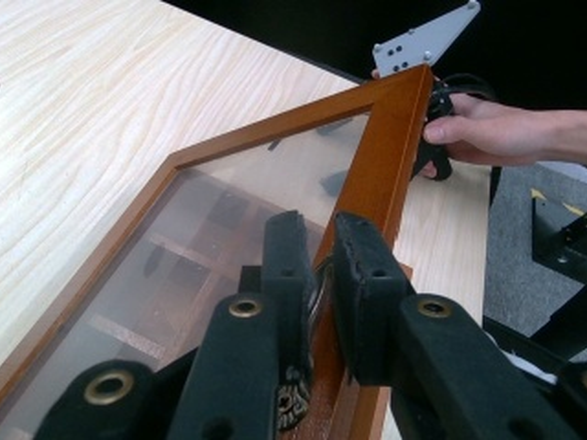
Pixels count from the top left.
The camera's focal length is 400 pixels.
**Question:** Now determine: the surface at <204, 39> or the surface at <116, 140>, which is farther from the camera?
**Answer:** The surface at <204, 39>.

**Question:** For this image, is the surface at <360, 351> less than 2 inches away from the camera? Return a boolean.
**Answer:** False

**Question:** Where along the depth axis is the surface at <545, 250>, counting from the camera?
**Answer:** 60.1 inches.

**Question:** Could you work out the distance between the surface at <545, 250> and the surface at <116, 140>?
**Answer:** 63.8 inches.

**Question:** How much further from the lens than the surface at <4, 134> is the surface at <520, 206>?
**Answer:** 52.2 inches.

